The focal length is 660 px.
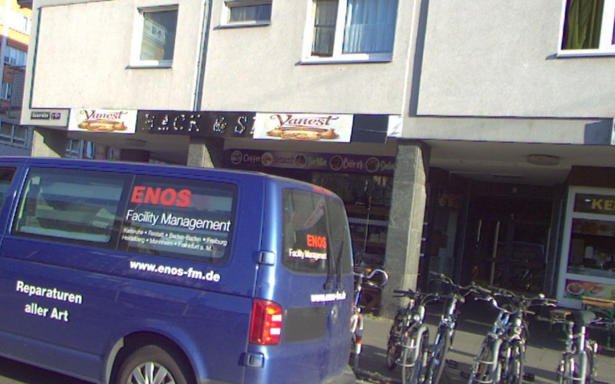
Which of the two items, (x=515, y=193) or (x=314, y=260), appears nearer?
(x=314, y=260)

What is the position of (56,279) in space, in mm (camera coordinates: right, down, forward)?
(-1917, 640, 4826)

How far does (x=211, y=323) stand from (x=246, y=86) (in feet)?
31.2

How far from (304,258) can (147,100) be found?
34.9 feet

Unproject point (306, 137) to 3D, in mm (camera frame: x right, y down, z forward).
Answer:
(-61, -996, 12777)

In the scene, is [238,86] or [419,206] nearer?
[419,206]

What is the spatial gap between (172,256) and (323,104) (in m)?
8.46

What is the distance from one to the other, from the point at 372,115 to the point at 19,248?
8.23m

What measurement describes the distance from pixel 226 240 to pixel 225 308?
43 centimetres

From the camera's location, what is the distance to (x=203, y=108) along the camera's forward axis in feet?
45.0

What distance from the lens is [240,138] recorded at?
46.6 ft

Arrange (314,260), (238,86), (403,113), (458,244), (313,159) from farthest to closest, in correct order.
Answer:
(458,244)
(313,159)
(238,86)
(403,113)
(314,260)

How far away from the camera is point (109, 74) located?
14.8 meters

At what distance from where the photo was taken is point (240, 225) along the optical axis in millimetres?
4408

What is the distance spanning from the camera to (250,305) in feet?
14.0

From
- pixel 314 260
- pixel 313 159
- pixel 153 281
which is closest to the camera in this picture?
pixel 153 281

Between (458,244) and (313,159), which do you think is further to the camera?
(458,244)

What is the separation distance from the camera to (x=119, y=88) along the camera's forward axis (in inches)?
576

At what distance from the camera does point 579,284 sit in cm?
1324

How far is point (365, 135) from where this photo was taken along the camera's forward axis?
40.3ft

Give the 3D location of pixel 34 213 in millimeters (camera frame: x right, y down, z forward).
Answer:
(-2414, 180, 5583)

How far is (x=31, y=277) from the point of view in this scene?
491 centimetres

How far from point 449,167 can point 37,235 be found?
36.9 ft
